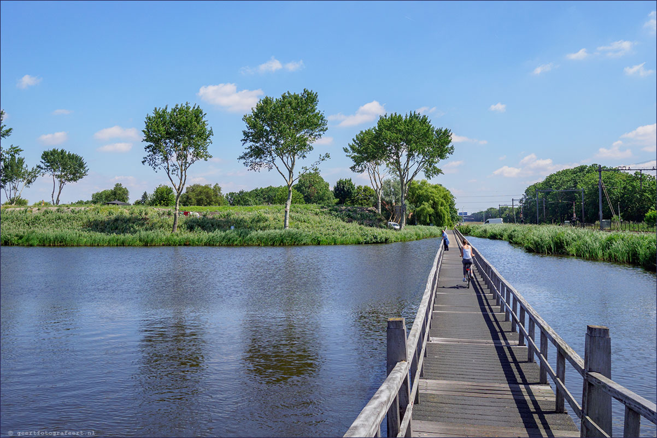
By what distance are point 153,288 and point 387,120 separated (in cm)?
4987

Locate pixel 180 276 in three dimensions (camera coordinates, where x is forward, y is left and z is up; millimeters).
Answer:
(25641, 8422, -3254)

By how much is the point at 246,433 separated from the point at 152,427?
5.75ft

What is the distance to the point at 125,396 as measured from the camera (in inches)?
366

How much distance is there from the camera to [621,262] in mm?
31000

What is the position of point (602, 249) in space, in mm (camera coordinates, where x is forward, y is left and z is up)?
(33438, -20322, -2294)

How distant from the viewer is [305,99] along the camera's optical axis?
5522cm

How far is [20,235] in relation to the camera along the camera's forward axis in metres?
48.6

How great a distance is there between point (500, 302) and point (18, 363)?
13.3 meters

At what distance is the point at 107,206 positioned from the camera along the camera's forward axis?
210 feet

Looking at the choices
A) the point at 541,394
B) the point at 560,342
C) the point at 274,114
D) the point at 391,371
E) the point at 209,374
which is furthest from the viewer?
the point at 274,114

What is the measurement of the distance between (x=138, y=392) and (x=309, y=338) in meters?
5.08

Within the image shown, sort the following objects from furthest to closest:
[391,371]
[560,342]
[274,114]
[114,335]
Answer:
1. [274,114]
2. [114,335]
3. [560,342]
4. [391,371]

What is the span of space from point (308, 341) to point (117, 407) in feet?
17.7

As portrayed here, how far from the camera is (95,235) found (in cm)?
4853

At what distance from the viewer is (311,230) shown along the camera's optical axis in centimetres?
5616

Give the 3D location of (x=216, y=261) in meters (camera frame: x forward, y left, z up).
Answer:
(32.53, 8.12, -3.10)

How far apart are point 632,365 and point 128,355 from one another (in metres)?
12.6

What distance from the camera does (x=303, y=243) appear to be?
50.1m

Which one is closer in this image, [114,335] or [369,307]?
[114,335]

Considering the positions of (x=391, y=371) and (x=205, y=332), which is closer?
(x=391, y=371)

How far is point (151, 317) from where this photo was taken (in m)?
15.9

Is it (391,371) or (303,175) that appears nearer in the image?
(391,371)
